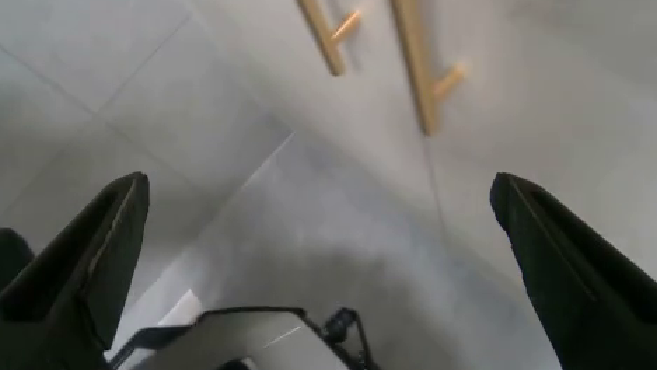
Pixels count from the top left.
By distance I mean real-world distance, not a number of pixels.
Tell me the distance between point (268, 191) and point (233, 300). 234 mm
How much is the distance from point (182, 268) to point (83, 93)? 467 mm
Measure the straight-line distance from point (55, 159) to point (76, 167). 35 mm
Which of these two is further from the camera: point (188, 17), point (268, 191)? Point (268, 191)
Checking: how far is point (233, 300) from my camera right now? 897 mm
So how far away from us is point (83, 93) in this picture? 613 mm
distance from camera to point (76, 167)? 679 mm
